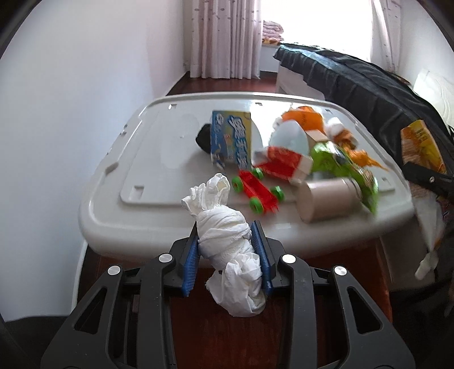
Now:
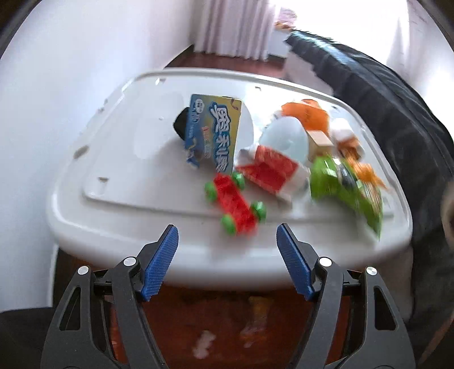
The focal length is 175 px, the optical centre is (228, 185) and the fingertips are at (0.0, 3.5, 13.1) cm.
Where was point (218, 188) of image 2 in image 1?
[243, 180]
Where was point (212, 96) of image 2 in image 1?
[228, 111]
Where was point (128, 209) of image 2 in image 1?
[166, 207]
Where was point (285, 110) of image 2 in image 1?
[284, 118]
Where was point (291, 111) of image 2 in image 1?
[290, 118]
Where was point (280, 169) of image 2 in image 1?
[289, 162]
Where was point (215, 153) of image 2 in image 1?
[236, 155]
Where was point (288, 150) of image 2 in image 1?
[293, 147]
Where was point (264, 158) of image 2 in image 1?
[274, 155]
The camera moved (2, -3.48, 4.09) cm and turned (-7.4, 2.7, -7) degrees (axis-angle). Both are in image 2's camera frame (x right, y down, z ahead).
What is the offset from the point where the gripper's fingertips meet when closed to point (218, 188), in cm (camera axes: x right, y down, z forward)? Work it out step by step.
Match in image 1: (243, 180)
Lens distortion: small
With the camera's turn undone = (243, 180) rotated by (7.4, -2.7, 7) degrees = (237, 159)
Shift in y = 159 - 188 = -29 px
Pixels from centre = 159 - 185 = -26 px
Depth = (focal length * move down - pixels from centre * move ahead) / shift = (175 * (-3.48) - (-26) * 4.09) / (-29) = (-609 - (-106.34)) / (-29) = -502.66 / (-29) = 17.3 cm
Right of the camera = (x - centre x) * depth / focal length = (218 - 228) * 17.3 / 175 = -1.0 cm
Down from the camera = (y - centre y) * depth / focal length = (188 - 185) * 17.3 / 175 = 0.3 cm
Offset = (right, down, depth) - fingertips = (-1.0, 0.3, 17.3) - (0.0, 3.5, 13.1) = (-1.0, -3.2, 4.2) cm
Between the fingers? no
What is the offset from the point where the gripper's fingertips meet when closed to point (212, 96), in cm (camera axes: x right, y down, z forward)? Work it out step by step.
Match in image 1: (228, 111)
Lens distortion: too large to triangulate
Estimated depth ~ 15.9 cm
Right of the camera ~ -1.6 cm
Down from the camera ~ -8.9 cm
Offset = (right, down, depth) - fingertips = (-1.6, -8.9, 15.9) - (0.0, 3.5, 13.1) = (-1.6, -12.4, 2.8) cm
Between the fingers? no
